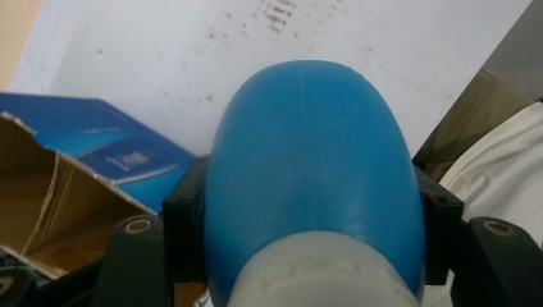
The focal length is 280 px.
### camera to the box at x=77, y=186 distance pls
about 23.8 centimetres

### Roughly how far is the point at x=263, y=67 from the bottle at x=310, y=166 in the actual scene?
about 28.6 centimetres

### the depth at the bottle at x=310, y=166?
about 7.4 centimetres

### depth from camera for the point at x=420, y=161
about 41.8 centimetres

### How far would I have to move to get from the box at x=77, y=186 to the point at x=129, y=87 in a straight line?
about 16.3 centimetres

### Need depth of the point at x=39, y=21 from the camera.
about 34.9 centimetres

### Of the point at x=72, y=202 and the point at x=129, y=87, which lies nearer to the camera?
the point at x=72, y=202

